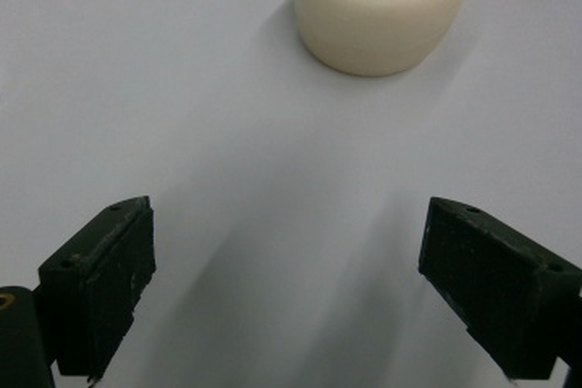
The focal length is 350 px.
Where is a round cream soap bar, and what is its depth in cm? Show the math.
Location: (369, 36)
Opposite edges: (301, 37), (440, 37)
Size in pixels = 440 - 301 = 139 px
Actual size ≈ 5.4 cm
Distance from the camera = focal length × actual size / size in pixels = 350 × 5.4 / 139 = 13.6 cm
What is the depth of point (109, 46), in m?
0.18
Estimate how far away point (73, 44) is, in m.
0.18
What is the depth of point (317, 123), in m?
0.15
